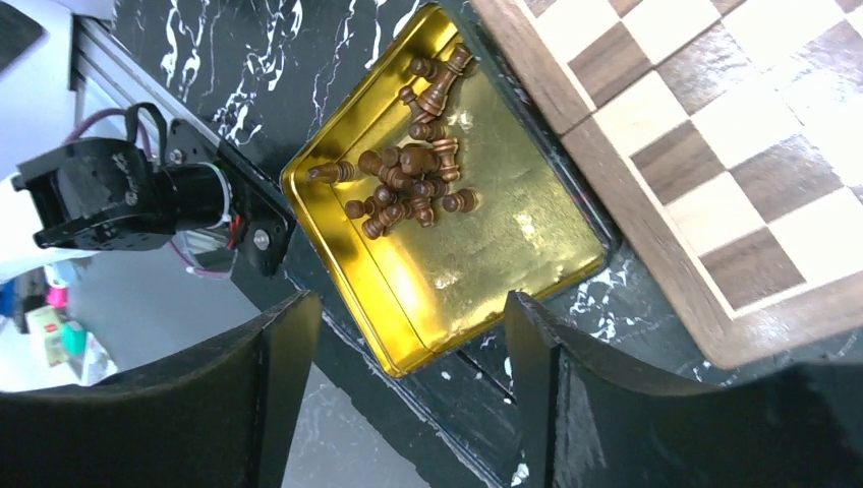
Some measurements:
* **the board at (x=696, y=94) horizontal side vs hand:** Right
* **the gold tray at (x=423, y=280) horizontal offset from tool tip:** Right by 0.3cm
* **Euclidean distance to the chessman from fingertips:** 14.2cm
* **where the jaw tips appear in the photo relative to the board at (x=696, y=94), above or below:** Below
